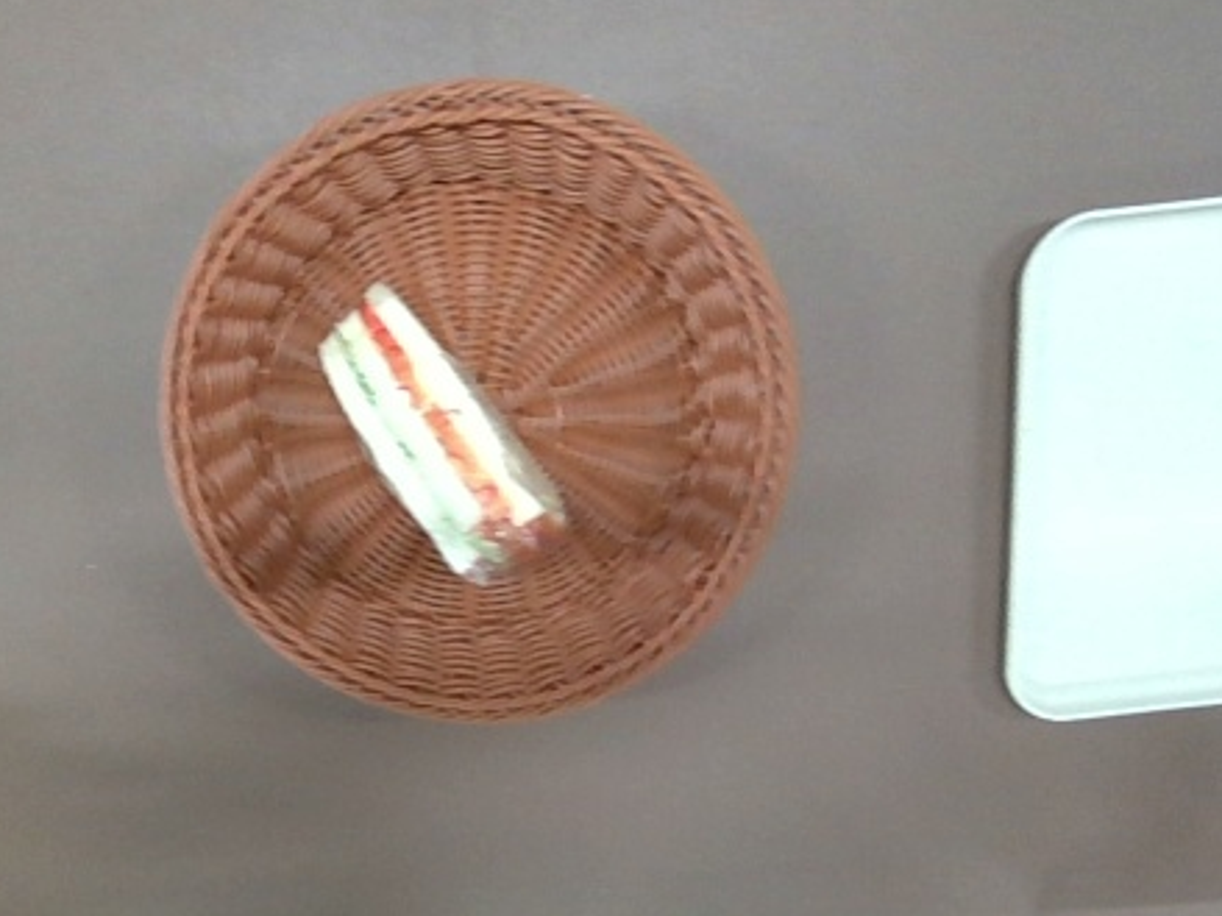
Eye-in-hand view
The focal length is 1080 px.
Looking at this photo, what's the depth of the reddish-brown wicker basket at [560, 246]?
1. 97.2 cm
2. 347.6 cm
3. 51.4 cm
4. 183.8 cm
3.
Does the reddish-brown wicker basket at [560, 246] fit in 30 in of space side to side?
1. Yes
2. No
1.
